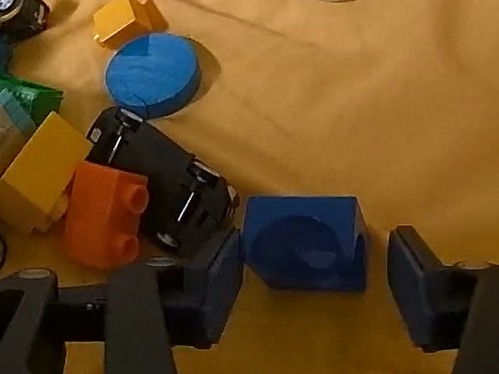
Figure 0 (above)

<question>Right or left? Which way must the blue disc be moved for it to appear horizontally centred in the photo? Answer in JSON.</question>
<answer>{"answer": "right"}</answer>
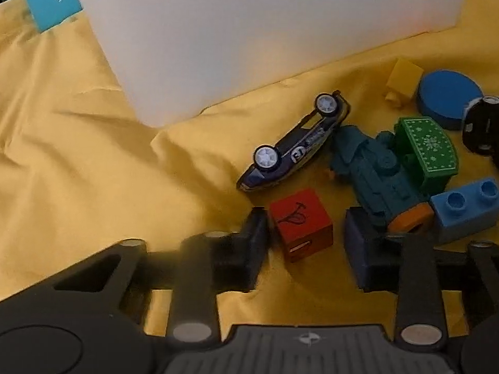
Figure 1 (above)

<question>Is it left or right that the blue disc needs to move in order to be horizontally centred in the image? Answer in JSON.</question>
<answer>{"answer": "left"}</answer>
